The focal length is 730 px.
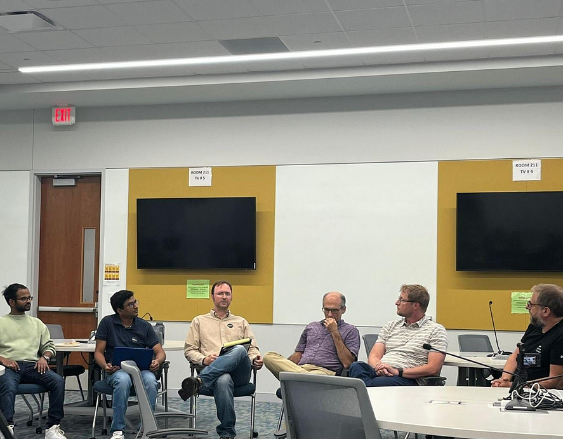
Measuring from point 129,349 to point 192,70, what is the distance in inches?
128

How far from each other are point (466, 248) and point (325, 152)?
1844 mm

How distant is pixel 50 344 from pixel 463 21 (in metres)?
4.30

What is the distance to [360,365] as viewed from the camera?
5081 mm

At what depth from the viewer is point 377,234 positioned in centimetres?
789

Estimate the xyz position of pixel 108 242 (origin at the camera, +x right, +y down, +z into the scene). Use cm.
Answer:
(-203, 27, 859)

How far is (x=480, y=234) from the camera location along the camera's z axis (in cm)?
752

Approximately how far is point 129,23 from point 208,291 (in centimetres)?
327

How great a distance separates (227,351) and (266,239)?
2.67m

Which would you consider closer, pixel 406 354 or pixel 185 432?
pixel 185 432

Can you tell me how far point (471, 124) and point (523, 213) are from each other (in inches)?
42.9

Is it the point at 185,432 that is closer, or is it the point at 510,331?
the point at 185,432

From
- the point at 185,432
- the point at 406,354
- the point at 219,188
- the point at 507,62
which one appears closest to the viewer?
the point at 185,432

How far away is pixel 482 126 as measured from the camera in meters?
7.75

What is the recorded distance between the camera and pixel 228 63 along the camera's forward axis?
283 inches

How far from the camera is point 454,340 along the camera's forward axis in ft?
24.8

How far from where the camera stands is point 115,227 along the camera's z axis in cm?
857

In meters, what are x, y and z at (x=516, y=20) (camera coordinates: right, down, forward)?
(1.91, -1.61, 5.99)

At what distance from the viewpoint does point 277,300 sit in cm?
809

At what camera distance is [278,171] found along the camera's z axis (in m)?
8.21

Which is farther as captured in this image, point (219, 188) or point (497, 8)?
point (219, 188)

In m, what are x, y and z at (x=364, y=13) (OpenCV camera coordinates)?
(0.66, -1.64, 5.88)

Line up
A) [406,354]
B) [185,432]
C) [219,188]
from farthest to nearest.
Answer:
1. [219,188]
2. [406,354]
3. [185,432]
